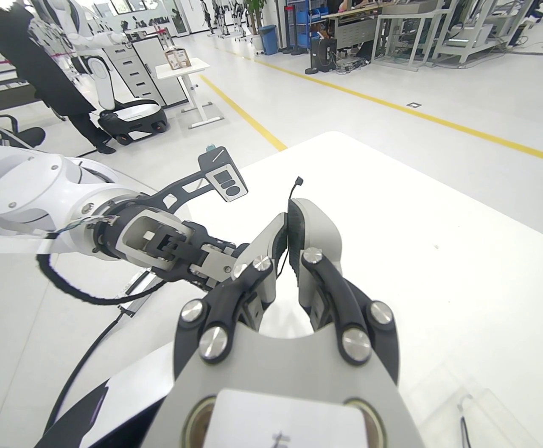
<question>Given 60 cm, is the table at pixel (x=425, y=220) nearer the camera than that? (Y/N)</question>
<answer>Y</answer>
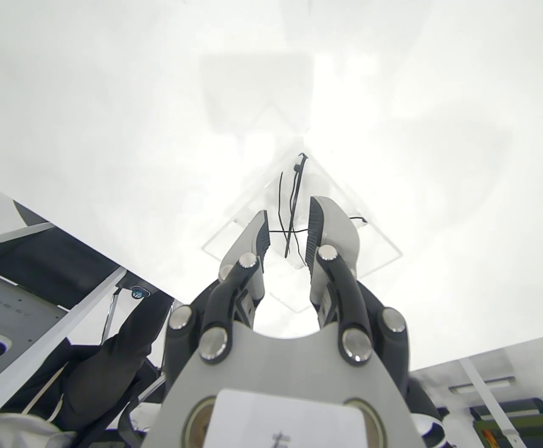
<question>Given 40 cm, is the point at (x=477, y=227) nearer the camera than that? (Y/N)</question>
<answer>Y</answer>
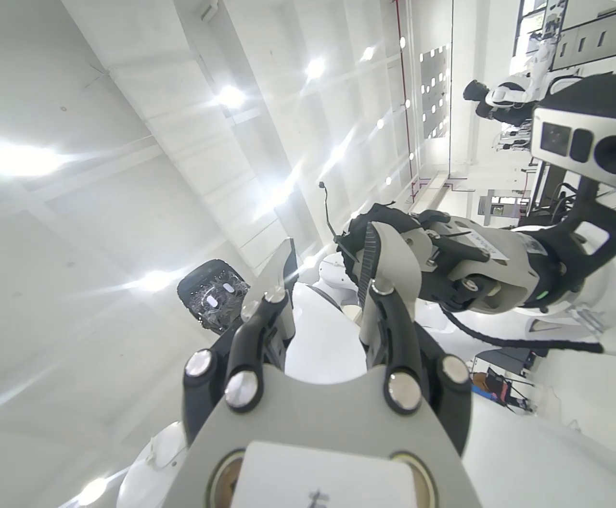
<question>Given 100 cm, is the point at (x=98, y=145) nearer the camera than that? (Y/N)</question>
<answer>N</answer>
